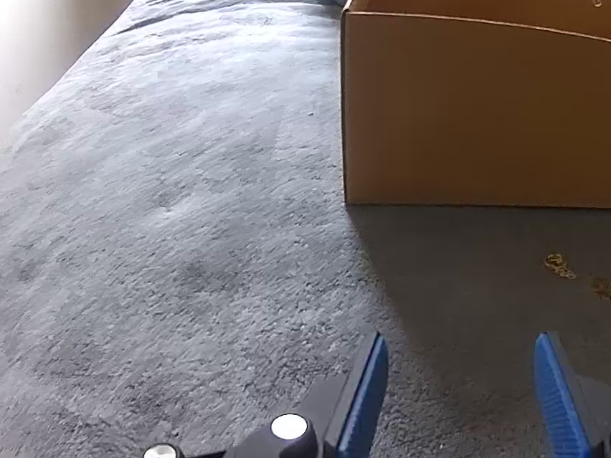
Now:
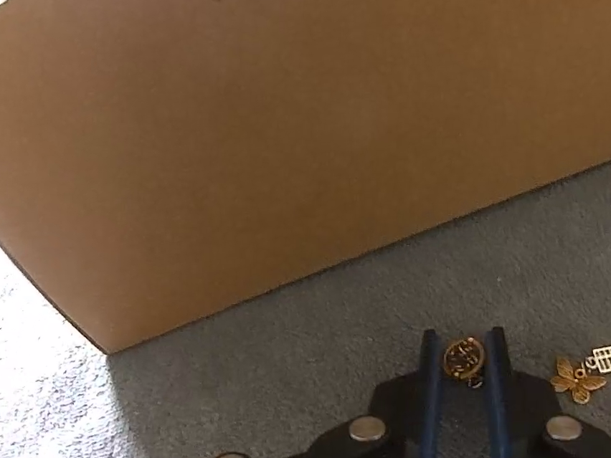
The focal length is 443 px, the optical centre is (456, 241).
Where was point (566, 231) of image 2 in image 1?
out of view
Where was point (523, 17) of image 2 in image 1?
out of view
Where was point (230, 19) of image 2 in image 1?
[515, 75]
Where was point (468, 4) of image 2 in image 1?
[604, 103]
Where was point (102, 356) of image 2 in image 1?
[344, 203]
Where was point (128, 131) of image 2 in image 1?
[452, 98]
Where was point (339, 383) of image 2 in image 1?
[490, 253]
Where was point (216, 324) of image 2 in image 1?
[426, 211]
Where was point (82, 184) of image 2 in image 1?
[415, 109]
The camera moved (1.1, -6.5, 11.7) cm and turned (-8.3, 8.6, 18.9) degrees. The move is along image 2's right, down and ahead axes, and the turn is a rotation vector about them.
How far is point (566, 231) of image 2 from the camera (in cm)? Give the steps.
Match in image 1: out of view, so can't triangulate
Depth ≈ 14.5 cm
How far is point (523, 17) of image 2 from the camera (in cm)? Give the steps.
Match in image 1: out of view, so can't triangulate
Depth ≈ 9.8 cm
